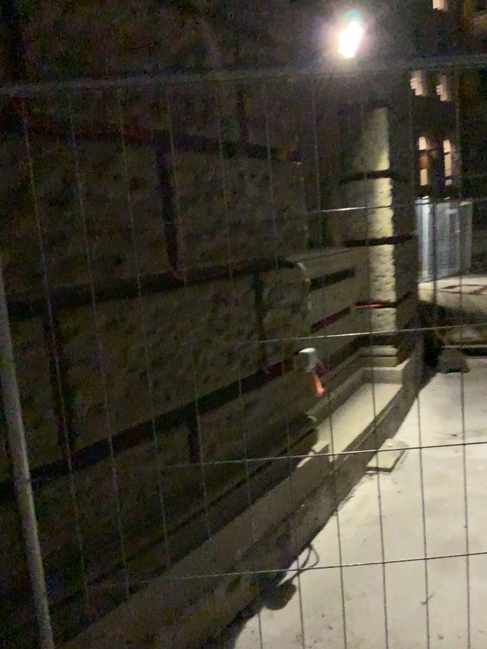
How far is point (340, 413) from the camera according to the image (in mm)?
4171

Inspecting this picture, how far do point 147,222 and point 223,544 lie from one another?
139 cm

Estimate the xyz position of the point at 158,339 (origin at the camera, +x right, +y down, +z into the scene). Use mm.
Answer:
(-306, 55, 2269)

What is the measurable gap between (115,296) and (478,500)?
2291 mm

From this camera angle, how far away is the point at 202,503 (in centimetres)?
184

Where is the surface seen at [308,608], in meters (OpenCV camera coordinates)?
(0.26, 1.15, 2.52)

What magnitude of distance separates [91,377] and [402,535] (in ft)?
6.49

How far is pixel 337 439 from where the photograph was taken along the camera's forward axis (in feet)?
12.4

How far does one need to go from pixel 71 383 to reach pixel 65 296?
27 centimetres

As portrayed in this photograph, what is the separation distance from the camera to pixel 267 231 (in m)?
2.90

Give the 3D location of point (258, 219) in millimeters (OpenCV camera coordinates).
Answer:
(68, -475, 2833)

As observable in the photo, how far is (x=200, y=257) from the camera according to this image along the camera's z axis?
8.03 ft

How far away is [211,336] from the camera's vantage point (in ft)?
8.31

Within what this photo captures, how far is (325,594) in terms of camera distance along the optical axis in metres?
2.62

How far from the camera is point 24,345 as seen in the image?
1793mm

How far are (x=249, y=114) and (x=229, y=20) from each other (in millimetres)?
389

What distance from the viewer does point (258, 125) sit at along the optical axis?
2912mm
